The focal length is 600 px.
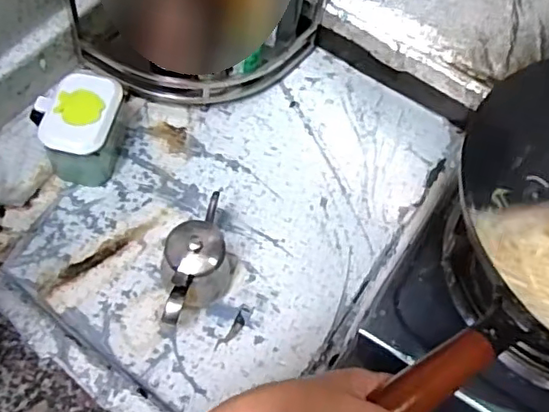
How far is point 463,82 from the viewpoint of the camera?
2.563 ft

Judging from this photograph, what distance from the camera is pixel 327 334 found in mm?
692

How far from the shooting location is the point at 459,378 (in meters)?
0.423

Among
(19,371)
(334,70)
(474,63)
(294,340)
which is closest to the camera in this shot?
(19,371)

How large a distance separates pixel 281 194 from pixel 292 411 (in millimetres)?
417

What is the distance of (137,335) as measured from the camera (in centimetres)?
66.5

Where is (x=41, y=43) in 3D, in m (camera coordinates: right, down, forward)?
(-0.296, -0.206, 0.739)

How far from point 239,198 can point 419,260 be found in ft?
0.805

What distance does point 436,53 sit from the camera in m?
0.806

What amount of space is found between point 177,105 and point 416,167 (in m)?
0.334

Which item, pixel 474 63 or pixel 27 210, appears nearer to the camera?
pixel 27 210

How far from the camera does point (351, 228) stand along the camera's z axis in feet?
2.508

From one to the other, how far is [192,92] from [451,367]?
564 mm

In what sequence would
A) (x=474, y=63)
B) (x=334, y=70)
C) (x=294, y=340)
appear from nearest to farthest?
(x=294, y=340) → (x=474, y=63) → (x=334, y=70)

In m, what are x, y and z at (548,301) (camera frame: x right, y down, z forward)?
(0.229, 0.081, 0.526)

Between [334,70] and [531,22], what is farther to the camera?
[334,70]

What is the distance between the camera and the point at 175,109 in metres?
0.815

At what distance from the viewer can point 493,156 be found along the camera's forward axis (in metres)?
0.610

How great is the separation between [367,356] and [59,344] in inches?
12.74

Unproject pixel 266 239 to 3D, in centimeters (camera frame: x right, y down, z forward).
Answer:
(-1.2, 4.1, 74.1)

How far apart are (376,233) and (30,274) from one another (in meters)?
0.421

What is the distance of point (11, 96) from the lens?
2.421 ft

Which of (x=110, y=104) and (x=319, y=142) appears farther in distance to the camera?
(x=319, y=142)
